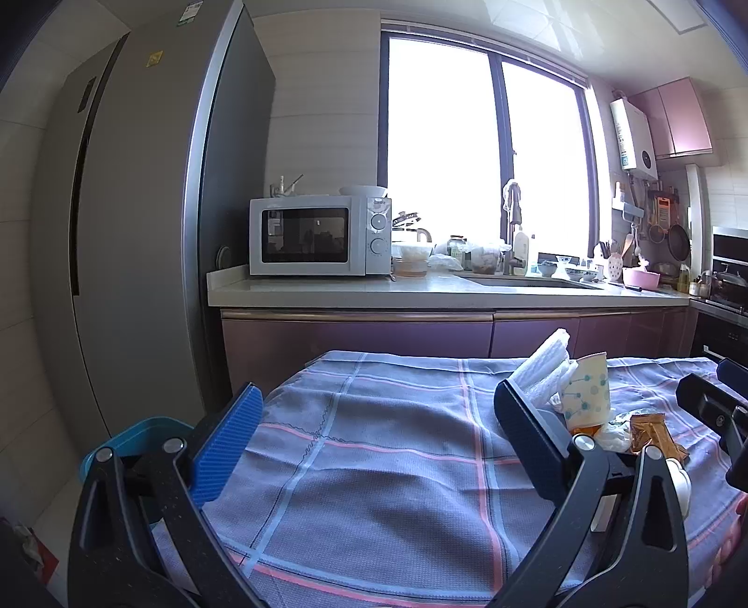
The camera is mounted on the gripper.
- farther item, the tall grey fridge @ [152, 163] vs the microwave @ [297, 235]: The microwave.
